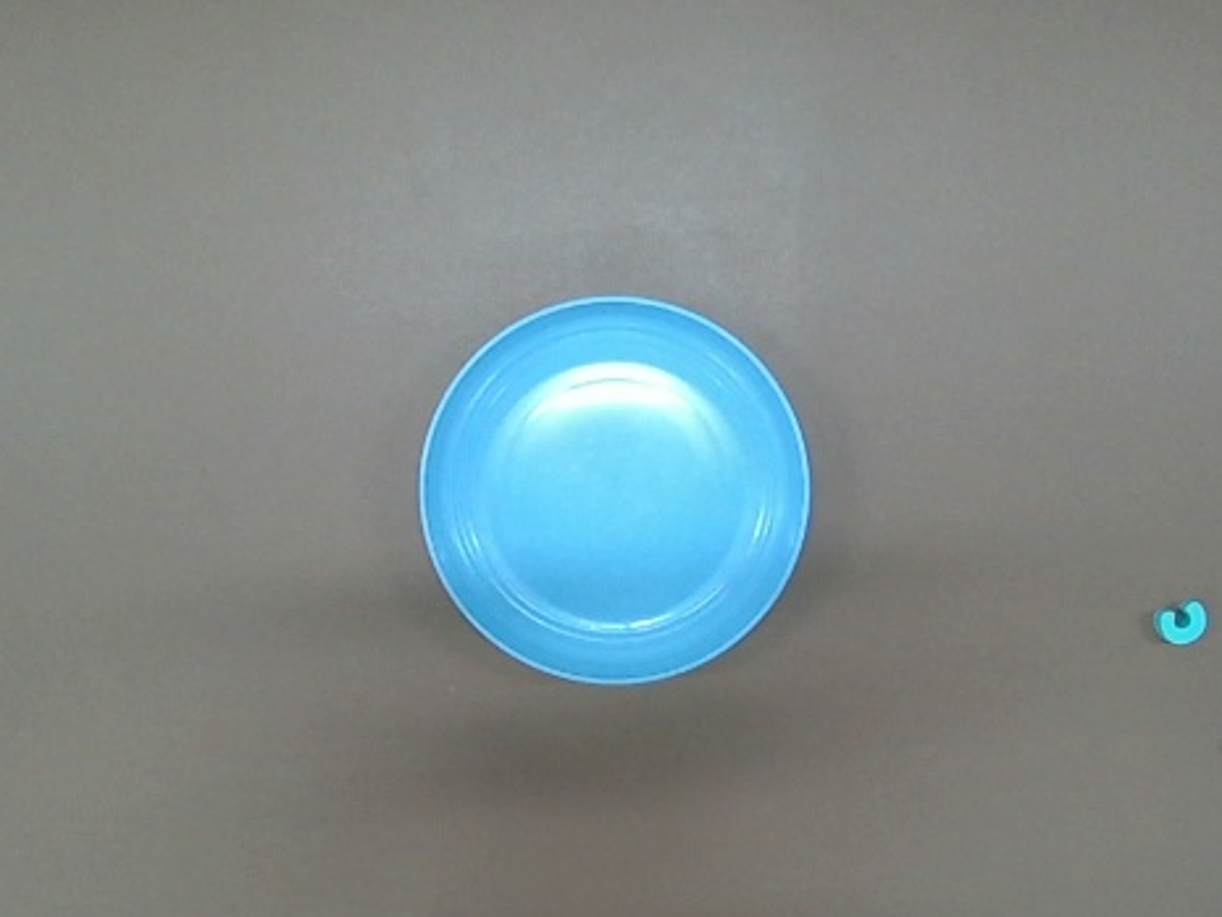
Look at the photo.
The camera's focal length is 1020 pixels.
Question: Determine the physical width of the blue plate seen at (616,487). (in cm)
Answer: 19.7 centimetres

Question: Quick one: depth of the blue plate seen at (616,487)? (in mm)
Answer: 538 millimetres

